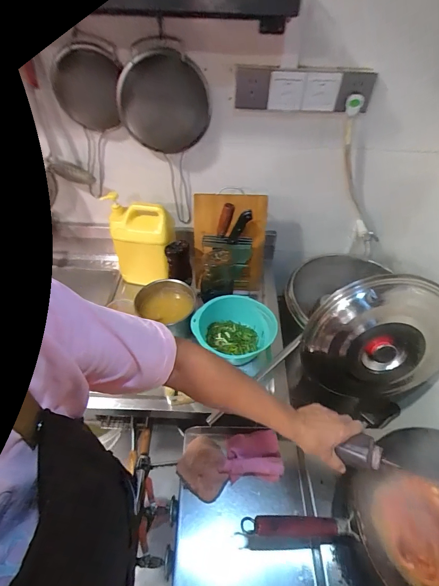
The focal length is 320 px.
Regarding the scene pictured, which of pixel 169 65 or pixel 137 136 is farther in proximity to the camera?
pixel 137 136

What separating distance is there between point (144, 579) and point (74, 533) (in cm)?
111.8

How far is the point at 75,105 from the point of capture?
893 mm

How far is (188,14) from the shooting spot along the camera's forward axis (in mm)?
729

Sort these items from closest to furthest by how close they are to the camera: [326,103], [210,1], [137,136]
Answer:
1. [210,1]
2. [326,103]
3. [137,136]

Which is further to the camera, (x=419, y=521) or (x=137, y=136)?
(x=137, y=136)

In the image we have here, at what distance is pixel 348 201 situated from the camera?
1057mm

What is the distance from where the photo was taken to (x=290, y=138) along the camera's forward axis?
91.8cm

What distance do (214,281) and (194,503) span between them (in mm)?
556

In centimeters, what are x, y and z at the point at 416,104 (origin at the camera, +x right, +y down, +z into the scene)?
(53.4, -51.1, 85.7)

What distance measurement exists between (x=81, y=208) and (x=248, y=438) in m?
0.95

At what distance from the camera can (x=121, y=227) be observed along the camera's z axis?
3.215 ft

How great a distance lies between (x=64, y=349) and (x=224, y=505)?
61.4 centimetres

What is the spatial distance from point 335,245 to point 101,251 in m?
0.88

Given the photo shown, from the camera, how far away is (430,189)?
37.61 inches

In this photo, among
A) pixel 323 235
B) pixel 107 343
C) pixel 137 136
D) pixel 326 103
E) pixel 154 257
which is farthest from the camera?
pixel 323 235

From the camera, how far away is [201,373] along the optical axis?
474 mm

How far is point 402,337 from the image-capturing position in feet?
2.68

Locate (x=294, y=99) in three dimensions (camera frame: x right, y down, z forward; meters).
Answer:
(0.190, -0.489, 0.798)

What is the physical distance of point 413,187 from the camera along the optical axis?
976 mm

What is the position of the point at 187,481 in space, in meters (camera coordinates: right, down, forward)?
(-0.074, 0.441, 0.740)

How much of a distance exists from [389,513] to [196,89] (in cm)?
110.8

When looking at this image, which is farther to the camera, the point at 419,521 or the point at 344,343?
the point at 344,343
